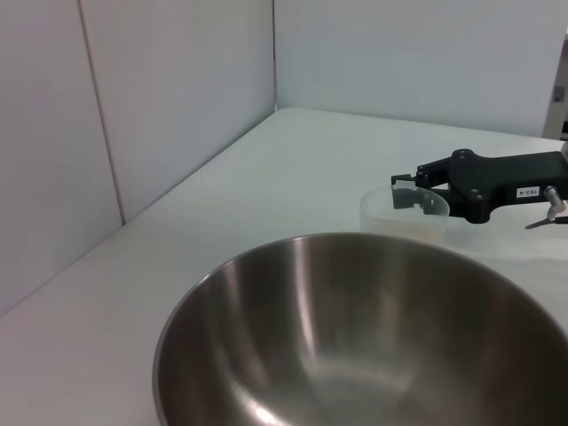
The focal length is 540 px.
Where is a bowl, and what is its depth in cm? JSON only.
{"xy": [355, 337], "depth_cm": 38.2}
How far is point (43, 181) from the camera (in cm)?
46.1
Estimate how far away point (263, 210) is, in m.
0.59
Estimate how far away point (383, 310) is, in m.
0.38
